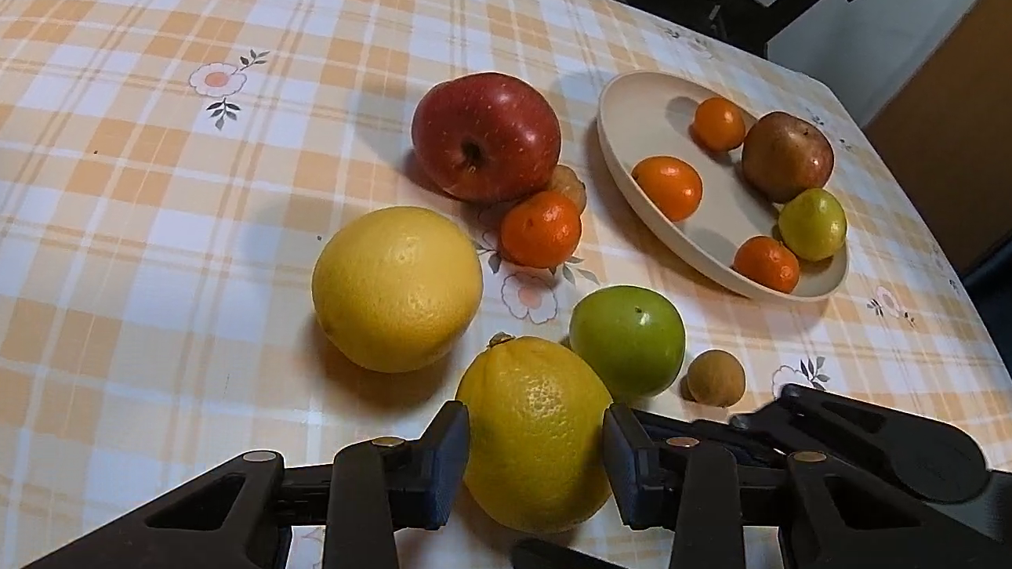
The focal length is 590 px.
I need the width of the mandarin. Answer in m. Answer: Approx. 0.04 metres
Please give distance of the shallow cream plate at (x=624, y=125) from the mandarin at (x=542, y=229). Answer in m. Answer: Approx. 0.14 metres
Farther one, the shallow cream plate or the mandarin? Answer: The shallow cream plate
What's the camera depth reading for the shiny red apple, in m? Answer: Approx. 0.24 metres
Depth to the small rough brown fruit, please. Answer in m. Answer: Approx. 0.25 metres
